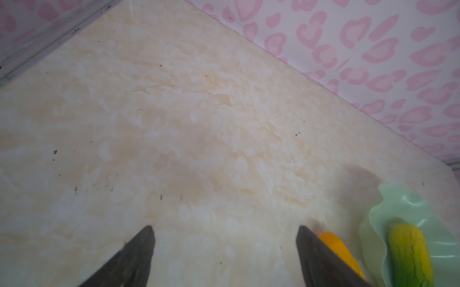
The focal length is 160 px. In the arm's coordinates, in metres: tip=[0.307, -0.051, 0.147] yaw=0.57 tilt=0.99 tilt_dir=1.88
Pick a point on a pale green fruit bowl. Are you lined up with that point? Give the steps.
Pale green fruit bowl: at (398, 205)
Going straight down, the gripper lands at: (184, 233)
Gap right in the picture: about 0.415 m
Gap up in the picture: about 0.042 m
Picture right, in the arm's axes = (cos(yaw), sin(yaw)) = (cos(0.57), sin(0.57)) = (0.842, 0.540)
Picture up, in the arm's axes = (-sin(yaw), cos(yaw)) = (-0.540, 0.842)
Move = gap right * picture right + gap up * picture up = 0.415 * (0.842, 0.540) + 0.042 * (-0.540, 0.842) = (0.327, 0.259) m
New position = tip + move = (0.307, -0.051) + (0.327, 0.259) = (0.634, 0.208) m
Length of the move = sqrt(0.327^2 + 0.259^2) = 0.417 m
Lined up (within 0.02 m)? 0.417 >= 0.02, so no
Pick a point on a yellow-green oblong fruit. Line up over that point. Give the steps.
Yellow-green oblong fruit: at (412, 267)
Going straight down, the gripper lands at: (184, 233)
Gap right in the picture: about 0.380 m
Gap up in the picture: about -0.051 m
Picture right, in the arm's axes = (cos(yaw), sin(yaw)) = (cos(0.57), sin(0.57)) = (0.842, 0.540)
Picture up, in the arm's axes = (-sin(yaw), cos(yaw)) = (-0.540, 0.842)
Move = gap right * picture right + gap up * picture up = 0.380 * (0.842, 0.540) + (-0.051) * (-0.540, 0.842) = (0.347, 0.162) m
New position = tip + move = (0.307, -0.051) + (0.347, 0.162) = (0.654, 0.111) m
Length of the move = sqrt(0.347^2 + 0.162^2) = 0.383 m
Lined up before moving (within 0.02 m)? 0.383 >= 0.02, so no
